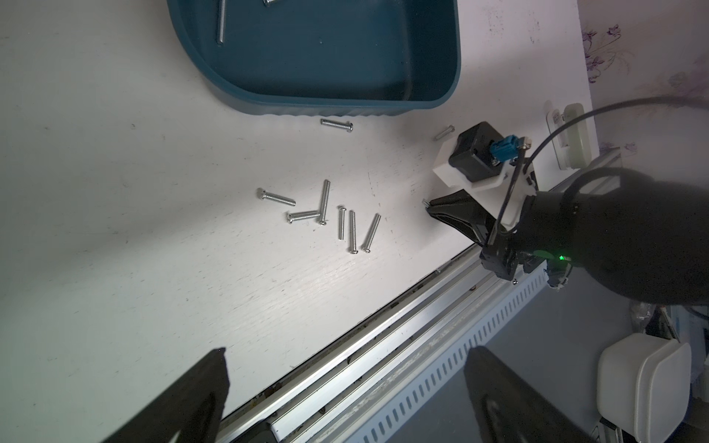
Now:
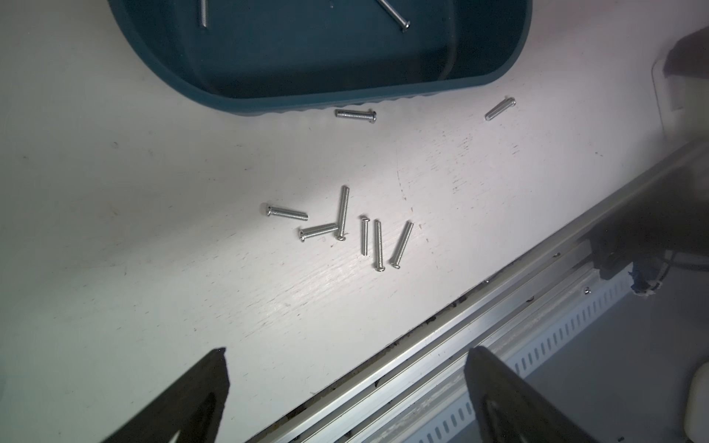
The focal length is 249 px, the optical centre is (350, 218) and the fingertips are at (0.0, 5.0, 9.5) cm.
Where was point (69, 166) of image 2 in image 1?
[86, 140]
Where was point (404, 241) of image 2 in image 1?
[373, 231]
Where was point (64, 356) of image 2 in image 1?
[56, 321]
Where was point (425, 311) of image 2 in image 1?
[390, 293]
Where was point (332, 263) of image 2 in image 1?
[313, 245]
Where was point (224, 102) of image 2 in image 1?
[239, 92]
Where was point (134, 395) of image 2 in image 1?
[121, 363]
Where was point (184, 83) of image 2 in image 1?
[211, 71]
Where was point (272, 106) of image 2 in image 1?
[275, 102]
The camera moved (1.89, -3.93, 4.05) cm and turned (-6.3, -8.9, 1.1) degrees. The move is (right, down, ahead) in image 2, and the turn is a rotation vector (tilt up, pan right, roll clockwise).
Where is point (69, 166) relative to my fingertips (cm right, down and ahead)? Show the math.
Match in image 1: (86, 140)
Lens distortion: small
Corrected for the turn = (86, 140) rotated by (6.3, 8.9, -1.1) degrees = (148, 126)
Shift in x = 148 - 69 = 79 px
Pixels from centre = 148 - 350 = -202 px
Depth = (focal length * move right - pixels from centre * move ahead) / shift = (249 * 1.89 - (-202) * 4.05) / 79 = (470.61 - (-818.1)) / 79 = 1288.71 / 79 = 16.3 cm
Right of the camera: about -18.5 cm
Down from the camera: about -3.2 cm
From the fingertips = (right, down, depth) - fingertips = (-18.5, -3.2, 16.3) - (0.0, 5.0, 9.5) = (-18.5, -8.2, 6.8) cm
Is that point where the fingertips would close? no
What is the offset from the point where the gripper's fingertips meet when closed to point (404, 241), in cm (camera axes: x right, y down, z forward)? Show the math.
Match in image 1: (373, 231)
Lens distortion: small
Corrected for the turn = (373, 231) rotated by (6.3, 8.9, -1.1) degrees = (413, 203)
Shift in y = 203 - 241 = -38 px
Pixels from centre = 203 - 218 = -15 px
Depth = (focal length * move down - pixels from centre * move ahead) / shift = (249 * (-3.93) - (-15) * 4.05) / (-38) = (-978.57 - (-60.75)) / (-38) = -917.82 / (-38) = 24.2 cm
Right of the camera = (x - centre x) * depth / focal length = (404 - 350) * 24.2 / 249 = 5.2 cm
Down from the camera = (y - centre y) * depth / focal length = (241 - 218) * 24.2 / 249 = 2.2 cm
From the fingertips = (right, down, depth) - fingertips = (5.2, 2.2, 24.2) - (0.0, 5.0, 9.5) = (5.2, -2.8, 14.7) cm
Is that point where the fingertips would close? no
